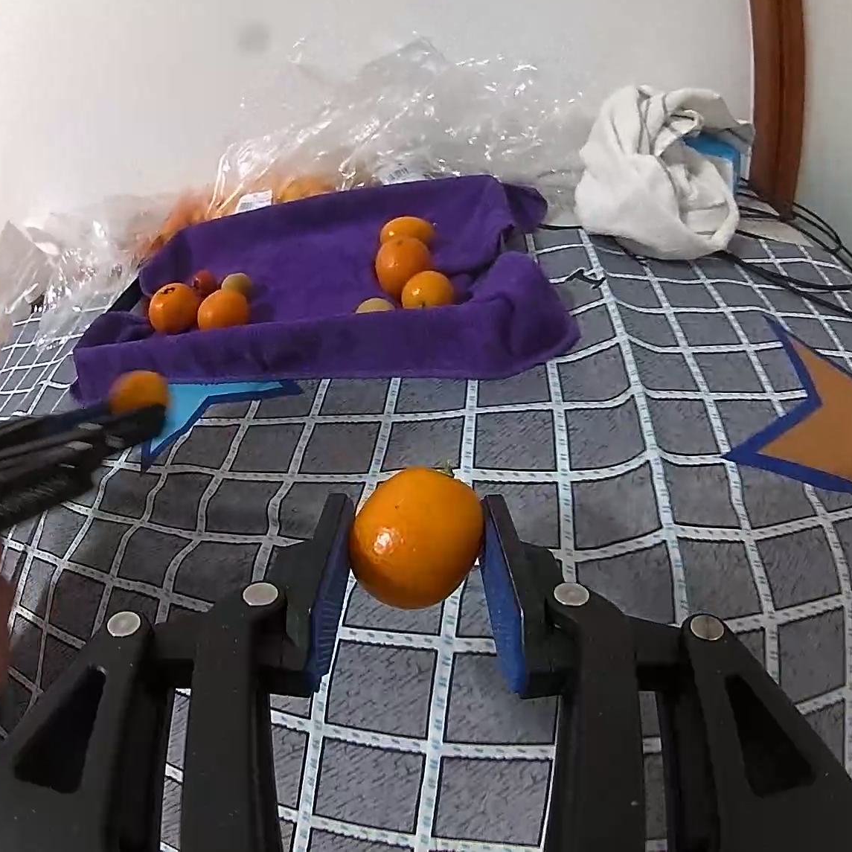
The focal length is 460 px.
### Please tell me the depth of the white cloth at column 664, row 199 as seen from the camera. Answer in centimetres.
approximately 26.0 centimetres

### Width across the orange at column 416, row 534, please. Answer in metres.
approximately 0.029 metres

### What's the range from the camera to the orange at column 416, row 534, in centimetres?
approximately 9.8 centimetres

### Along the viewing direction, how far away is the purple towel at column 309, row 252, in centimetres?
approximately 38.5 centimetres

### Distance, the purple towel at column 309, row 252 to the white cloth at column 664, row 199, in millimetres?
approximately 292 millimetres

